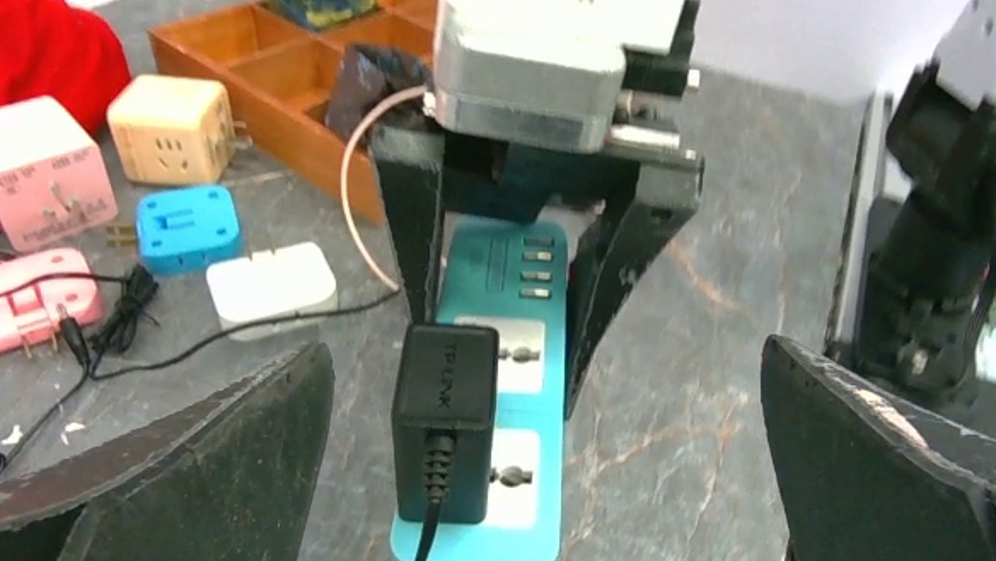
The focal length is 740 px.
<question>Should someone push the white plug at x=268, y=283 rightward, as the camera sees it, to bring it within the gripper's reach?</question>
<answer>yes</answer>
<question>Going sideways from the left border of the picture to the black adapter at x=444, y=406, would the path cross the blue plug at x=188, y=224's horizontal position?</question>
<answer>yes</answer>
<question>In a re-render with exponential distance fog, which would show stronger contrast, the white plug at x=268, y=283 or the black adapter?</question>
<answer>the black adapter</answer>
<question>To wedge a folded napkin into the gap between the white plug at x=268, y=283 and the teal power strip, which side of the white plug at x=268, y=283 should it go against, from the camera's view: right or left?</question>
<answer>right</answer>
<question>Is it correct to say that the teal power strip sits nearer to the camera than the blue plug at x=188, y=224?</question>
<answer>yes</answer>
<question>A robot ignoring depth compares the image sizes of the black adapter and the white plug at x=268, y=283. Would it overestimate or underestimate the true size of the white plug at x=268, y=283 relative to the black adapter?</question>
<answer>underestimate</answer>
